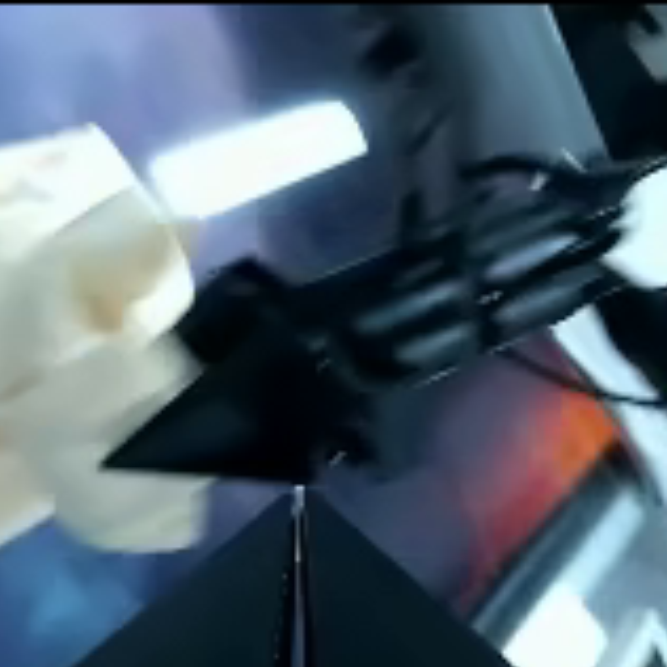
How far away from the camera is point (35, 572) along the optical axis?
1.667ft

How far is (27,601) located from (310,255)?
1.088 feet

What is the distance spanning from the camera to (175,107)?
2.166 ft

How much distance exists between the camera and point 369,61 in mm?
847

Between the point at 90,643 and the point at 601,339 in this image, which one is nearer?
the point at 90,643

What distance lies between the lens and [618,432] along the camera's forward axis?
1.03 meters

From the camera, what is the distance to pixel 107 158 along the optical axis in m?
0.60

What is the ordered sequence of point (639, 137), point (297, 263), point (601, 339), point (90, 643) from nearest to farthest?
1. point (90, 643)
2. point (297, 263)
3. point (601, 339)
4. point (639, 137)

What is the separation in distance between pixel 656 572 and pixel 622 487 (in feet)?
0.31

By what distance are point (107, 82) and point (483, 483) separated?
44.2cm

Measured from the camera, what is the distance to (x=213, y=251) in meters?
0.66

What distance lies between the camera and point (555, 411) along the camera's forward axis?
95.6 cm

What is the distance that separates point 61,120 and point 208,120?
124 millimetres

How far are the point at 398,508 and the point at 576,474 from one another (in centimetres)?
27.2

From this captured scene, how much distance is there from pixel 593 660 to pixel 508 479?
188mm

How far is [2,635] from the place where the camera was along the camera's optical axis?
48.7cm

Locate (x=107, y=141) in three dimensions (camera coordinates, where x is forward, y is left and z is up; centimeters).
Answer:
(60.7, 13.5, 11.5)

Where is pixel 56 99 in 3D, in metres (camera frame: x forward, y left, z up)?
(0.586, 0.160, 0.136)

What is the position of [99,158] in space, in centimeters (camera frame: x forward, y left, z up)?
(59.8, 13.8, 10.4)

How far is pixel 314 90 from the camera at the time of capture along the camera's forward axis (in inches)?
30.66

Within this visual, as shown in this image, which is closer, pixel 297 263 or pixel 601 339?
pixel 297 263

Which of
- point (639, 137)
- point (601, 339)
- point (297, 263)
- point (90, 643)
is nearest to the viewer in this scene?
point (90, 643)

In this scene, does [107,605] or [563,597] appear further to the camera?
[563,597]
